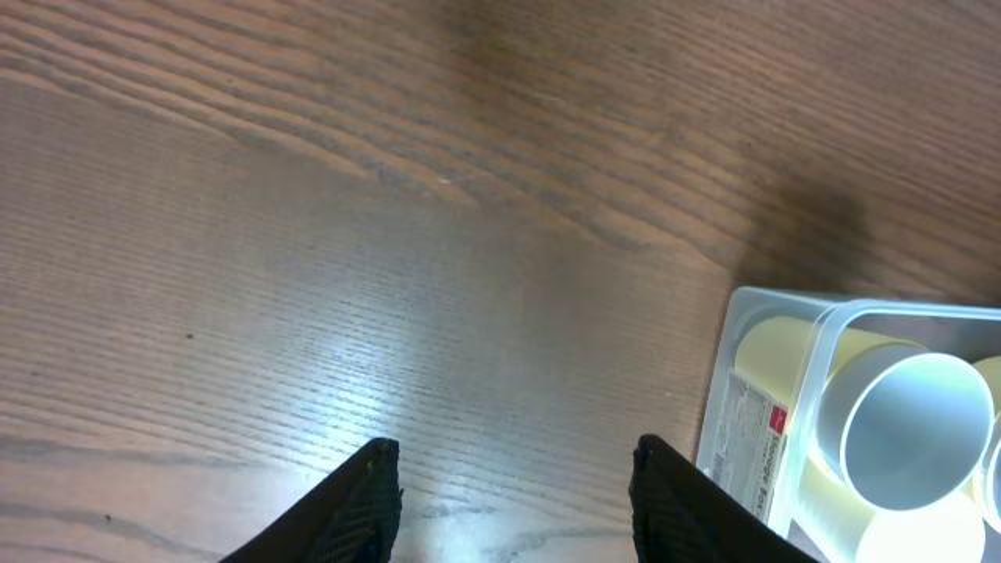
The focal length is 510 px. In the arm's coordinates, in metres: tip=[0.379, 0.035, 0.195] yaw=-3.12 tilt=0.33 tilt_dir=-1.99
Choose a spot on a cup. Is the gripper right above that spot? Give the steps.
Cup: at (915, 430)
Spot straight below the gripper: (451, 284)
Gap right in the image ≈ 0.214 m
Gap up in the image ≈ -0.057 m
Image right, in the arm's axes = (cos(yaw), sin(yaw)) = (cos(-3.12), sin(-3.12)) = (-1.000, -0.022)
Image up, in the arm's axes = (-sin(yaw), cos(yaw)) = (0.022, -1.000)
Move = gap right × image right + gap up × image up = 0.214 × (-1.000, -0.022) + (-0.057) × (0.022, -1.000) = (-0.215, 0.052) m
Target = tip + move = (0.379, 0.035) + (-0.215, 0.052) = (0.164, 0.087) m
Distance to move = √((-0.215)² + 0.052²) = 0.221 m
Lined up (within 0.02 m)? 0.221 ≥ 0.02, so no
